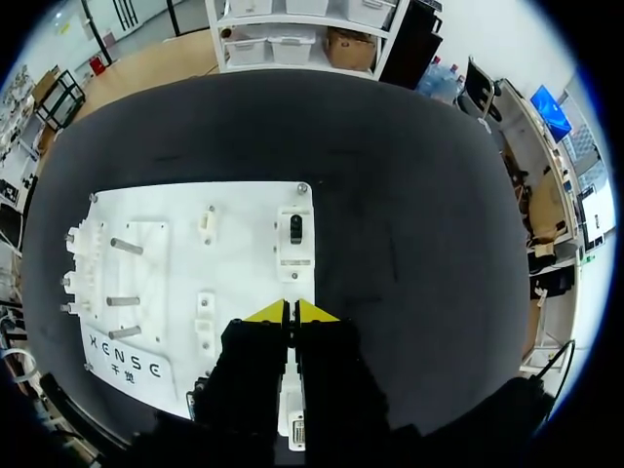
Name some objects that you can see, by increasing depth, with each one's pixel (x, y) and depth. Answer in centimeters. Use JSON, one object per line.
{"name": "white plastic connector holder", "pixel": [205, 319], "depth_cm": 15.3}
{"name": "white assembly board", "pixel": [163, 271], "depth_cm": 15.8}
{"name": "white plastic connector holder", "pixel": [207, 225], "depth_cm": 16.5}
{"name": "white shelf", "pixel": [319, 61], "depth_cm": 104.3}
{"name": "plastic water bottle", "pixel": [426, 85], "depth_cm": 110.5}

